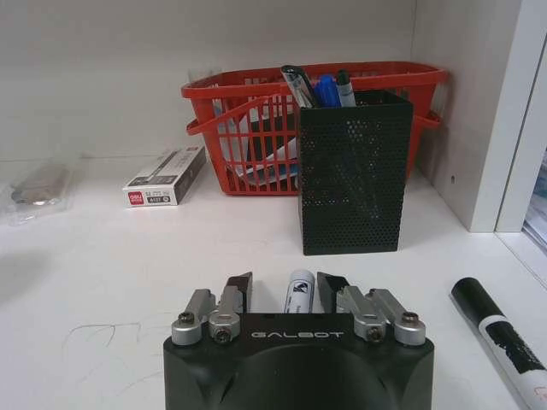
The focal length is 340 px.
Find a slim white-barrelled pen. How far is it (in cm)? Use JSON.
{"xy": [298, 289], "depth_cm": 19.8}
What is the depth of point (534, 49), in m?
0.206
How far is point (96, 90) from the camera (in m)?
0.491
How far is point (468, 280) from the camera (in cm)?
19.6
